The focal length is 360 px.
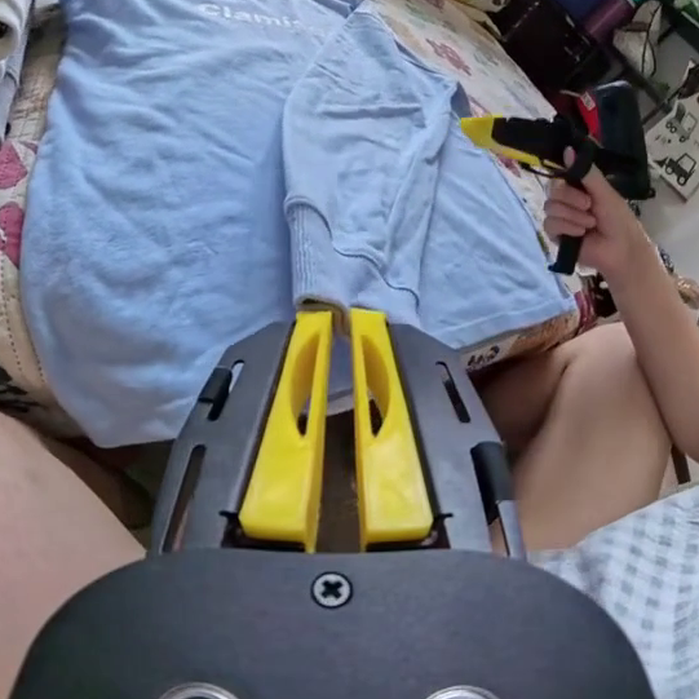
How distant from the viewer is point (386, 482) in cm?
7.3

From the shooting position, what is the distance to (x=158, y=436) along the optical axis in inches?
8.00

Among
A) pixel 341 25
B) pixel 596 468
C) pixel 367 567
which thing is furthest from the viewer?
pixel 341 25

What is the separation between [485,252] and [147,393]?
36.4cm

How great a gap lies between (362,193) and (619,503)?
1.472ft

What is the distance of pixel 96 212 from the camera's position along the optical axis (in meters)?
0.199

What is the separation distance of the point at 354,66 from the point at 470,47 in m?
0.822

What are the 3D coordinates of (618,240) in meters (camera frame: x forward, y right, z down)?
(0.286, 0.264, -0.098)

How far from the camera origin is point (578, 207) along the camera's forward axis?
0.273 metres

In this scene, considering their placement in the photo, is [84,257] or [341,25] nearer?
[84,257]

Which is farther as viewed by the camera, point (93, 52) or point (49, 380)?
point (93, 52)

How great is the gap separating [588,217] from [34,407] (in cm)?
48.4

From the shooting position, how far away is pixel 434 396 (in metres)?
0.091

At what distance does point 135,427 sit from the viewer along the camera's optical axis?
20.1 cm

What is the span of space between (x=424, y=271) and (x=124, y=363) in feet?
0.850

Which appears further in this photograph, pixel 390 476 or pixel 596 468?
pixel 596 468

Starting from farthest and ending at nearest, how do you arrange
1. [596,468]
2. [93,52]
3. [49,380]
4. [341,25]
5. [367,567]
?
1. [341,25]
2. [596,468]
3. [93,52]
4. [49,380]
5. [367,567]

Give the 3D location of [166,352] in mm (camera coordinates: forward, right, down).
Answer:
(205, -112, 4)

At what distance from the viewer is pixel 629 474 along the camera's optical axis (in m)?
0.345

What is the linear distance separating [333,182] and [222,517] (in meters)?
0.306

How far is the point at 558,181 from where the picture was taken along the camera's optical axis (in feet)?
0.898

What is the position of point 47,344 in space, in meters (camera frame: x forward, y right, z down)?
(0.179, -0.188, 0.002)

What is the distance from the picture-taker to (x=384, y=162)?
1.179 ft
